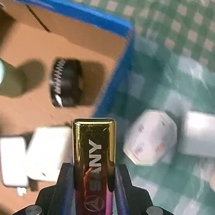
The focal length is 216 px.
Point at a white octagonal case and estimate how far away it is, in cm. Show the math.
Pixel: (149, 140)
Opposite edges: (130, 158), (170, 118)
Size in pixels = sqrt((170 - 130)^2 + (158 - 118)^2) = 57 px
Actual size: about 7.0 cm
Depth = focal length * actual size / size in pixels = 216 * 7.0 / 57 = 26.5 cm
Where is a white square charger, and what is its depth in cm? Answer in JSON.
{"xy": [201, 135], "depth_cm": 23.8}
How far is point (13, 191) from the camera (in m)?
0.293
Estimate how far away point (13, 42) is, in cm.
30.8
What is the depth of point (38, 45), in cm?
30.2
